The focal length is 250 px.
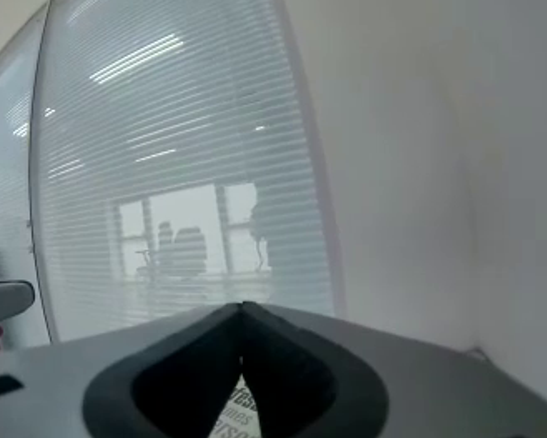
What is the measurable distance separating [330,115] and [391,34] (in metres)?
0.226

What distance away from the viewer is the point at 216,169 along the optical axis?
53.1 centimetres

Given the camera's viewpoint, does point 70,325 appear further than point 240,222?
Yes

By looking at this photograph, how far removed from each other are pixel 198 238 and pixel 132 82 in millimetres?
469

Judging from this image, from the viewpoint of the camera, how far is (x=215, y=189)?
0.535 meters

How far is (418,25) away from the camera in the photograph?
1.287ft

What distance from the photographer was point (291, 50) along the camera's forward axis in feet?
1.501

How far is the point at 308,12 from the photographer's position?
437mm

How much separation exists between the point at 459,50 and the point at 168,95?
2.146 ft

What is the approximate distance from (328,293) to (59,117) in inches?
39.02

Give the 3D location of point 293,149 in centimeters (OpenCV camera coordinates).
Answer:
(4.2, -13.9, 49.0)

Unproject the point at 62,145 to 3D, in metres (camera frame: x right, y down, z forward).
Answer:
(-0.706, -0.229, 0.643)

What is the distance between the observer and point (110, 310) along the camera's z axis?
64.1 cm

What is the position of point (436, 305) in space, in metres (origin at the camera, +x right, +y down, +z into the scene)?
(0.321, 0.176, 0.455)

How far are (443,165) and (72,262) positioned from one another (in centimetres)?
103.1

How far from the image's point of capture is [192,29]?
50.8 centimetres

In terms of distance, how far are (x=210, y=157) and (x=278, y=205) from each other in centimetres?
18.7

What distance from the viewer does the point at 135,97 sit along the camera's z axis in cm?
55.5

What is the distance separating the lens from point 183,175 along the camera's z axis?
54.3cm

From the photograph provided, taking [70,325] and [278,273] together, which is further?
[70,325]
